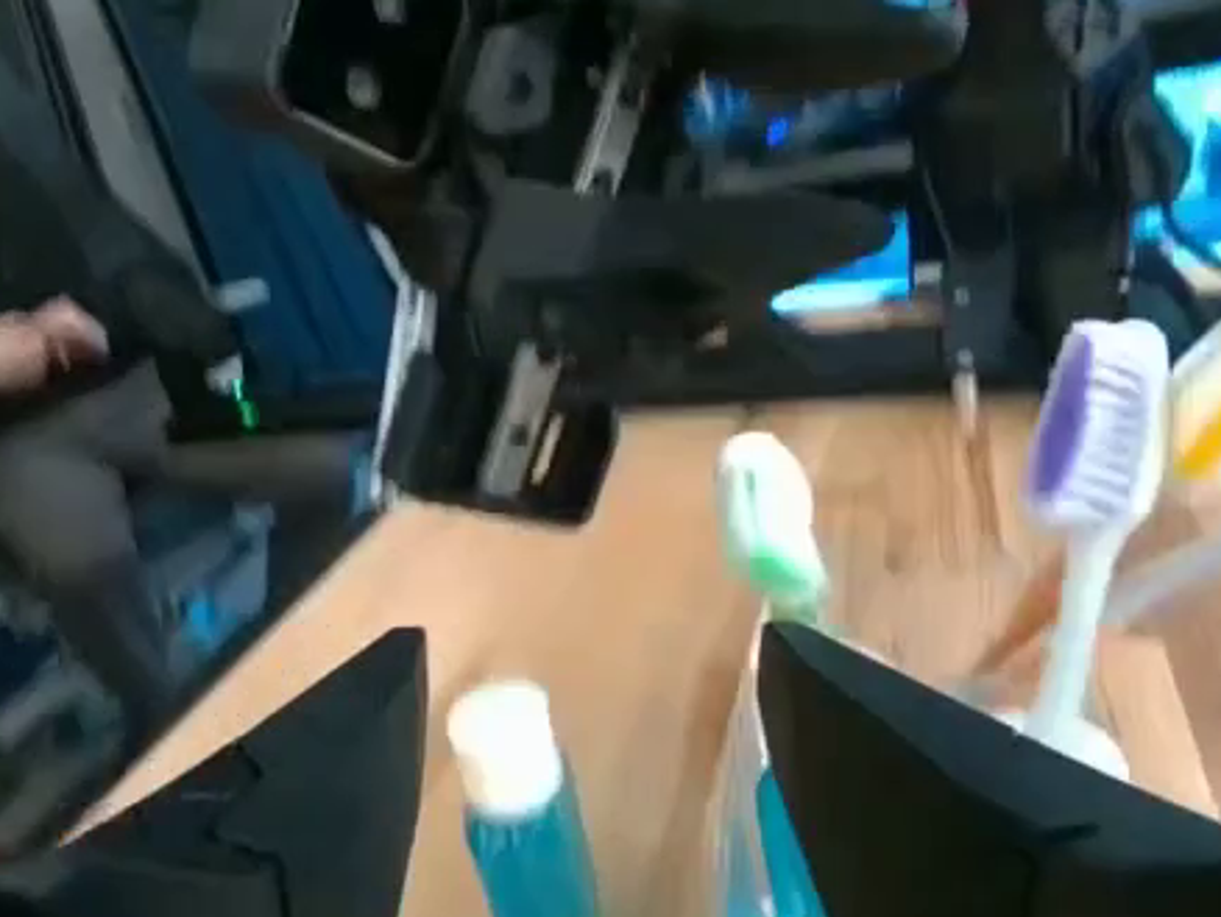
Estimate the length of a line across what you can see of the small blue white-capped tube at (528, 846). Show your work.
Real size ≈ 2.6 cm
Edge pixels: (476, 860), (584, 833)
Size in pixels = √((584 - 476)² + (860 - 833)²) = 111 px
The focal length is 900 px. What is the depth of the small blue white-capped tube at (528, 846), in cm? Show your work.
Depth = focal length · real size / size in pixels = 900 · 2.6 / 111 = 21.1 cm
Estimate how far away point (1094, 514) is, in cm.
12.7
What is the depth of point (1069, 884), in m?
0.056
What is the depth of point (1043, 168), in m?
0.438
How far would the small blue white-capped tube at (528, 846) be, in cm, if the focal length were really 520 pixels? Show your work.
Depth = focal length · real size / size in pixels = 520 · 2.6 / 111 = 12.2 cm
